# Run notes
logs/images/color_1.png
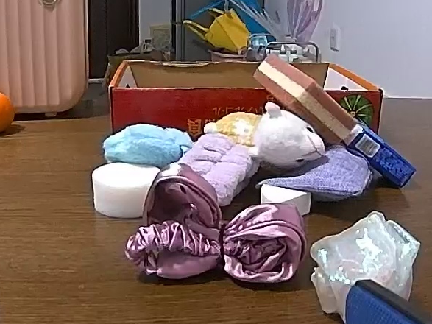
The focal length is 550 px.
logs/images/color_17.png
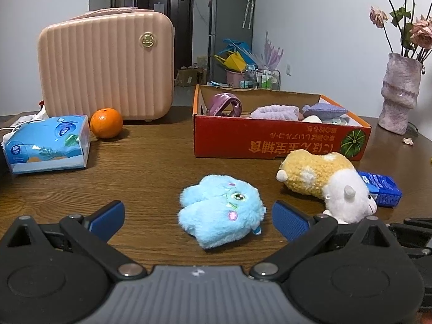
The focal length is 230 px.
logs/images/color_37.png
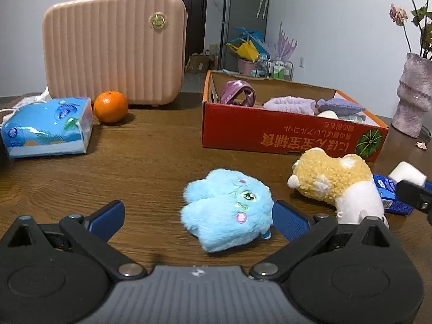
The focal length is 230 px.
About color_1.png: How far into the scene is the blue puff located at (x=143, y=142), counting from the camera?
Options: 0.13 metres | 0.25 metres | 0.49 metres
0.49 metres
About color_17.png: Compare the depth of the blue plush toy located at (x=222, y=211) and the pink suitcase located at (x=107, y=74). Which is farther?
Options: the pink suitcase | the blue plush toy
the pink suitcase
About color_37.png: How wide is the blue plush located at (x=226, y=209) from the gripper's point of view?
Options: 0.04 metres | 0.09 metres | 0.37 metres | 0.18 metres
0.09 metres
